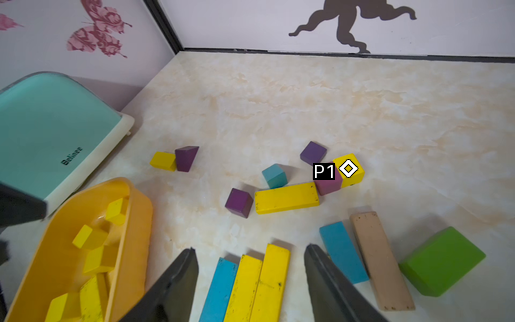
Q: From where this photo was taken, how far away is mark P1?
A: From the lens, mark P1 is about 24.5 centimetres away.
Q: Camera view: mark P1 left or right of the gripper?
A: Relative to my fingers, mark P1 is on my right.
